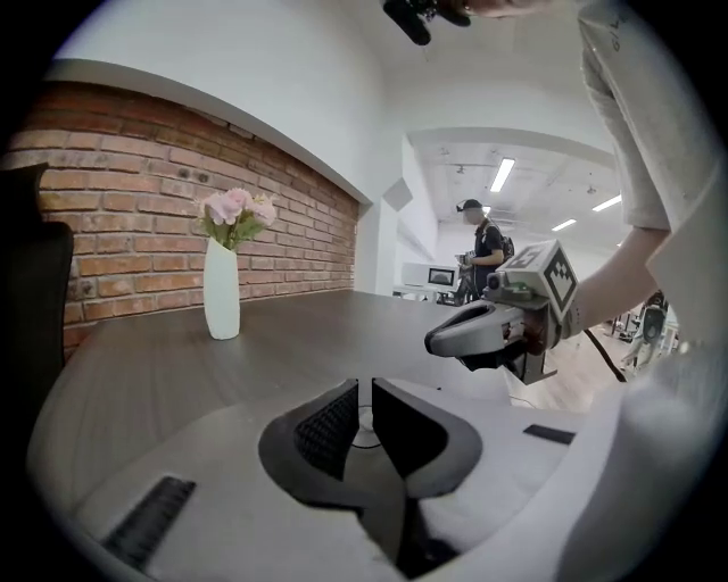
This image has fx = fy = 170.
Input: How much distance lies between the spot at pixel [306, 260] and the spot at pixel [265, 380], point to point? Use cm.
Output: 81.6 cm
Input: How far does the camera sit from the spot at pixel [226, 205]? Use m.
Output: 0.236 m
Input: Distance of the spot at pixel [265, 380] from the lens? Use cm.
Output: 20.1 cm
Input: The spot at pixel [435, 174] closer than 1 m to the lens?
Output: Nope
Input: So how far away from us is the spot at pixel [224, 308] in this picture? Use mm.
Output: 283 mm
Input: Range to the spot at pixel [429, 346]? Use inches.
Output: 6.1 in
